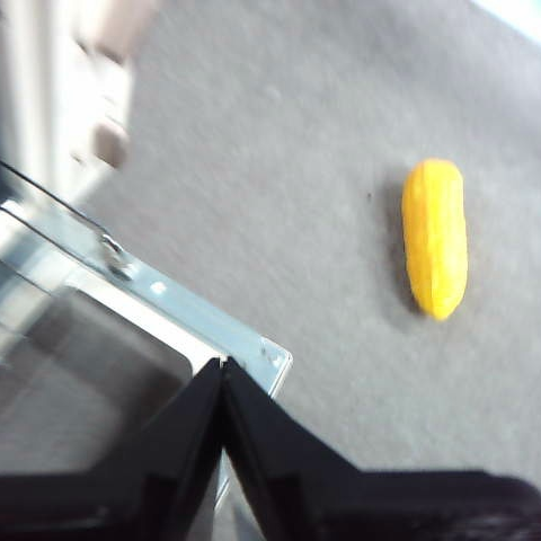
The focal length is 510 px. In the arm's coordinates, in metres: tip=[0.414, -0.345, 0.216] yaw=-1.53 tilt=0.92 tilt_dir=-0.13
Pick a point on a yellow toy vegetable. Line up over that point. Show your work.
Yellow toy vegetable: pixel (435, 237)
Where the gripper would land: (149, 501)
Error right in the image ≈ 0.195 m
Error up in the image ≈ 0.178 m
Image right, in the arm's axes = (cos(yaw), sin(yaw)) = (cos(-1.53), sin(-1.53)) = (0.041, -0.999)
Image up, in the arm's axes = (-sin(yaw), cos(yaw)) = (0.999, 0.041)
Move = error right × image right + error up × image up = 0.195 × (0.041, -0.999) + 0.178 × (0.999, 0.041) = (0.186, -0.188) m
Target = tip + move = (0.414, -0.345) + (0.186, -0.188) = (0.600, -0.533) m
Length of the move = √(0.186² + (-0.188)²) = 0.264 m
Lined up before moving (within 0.02 m)? 0.264 ≥ 0.02, so no
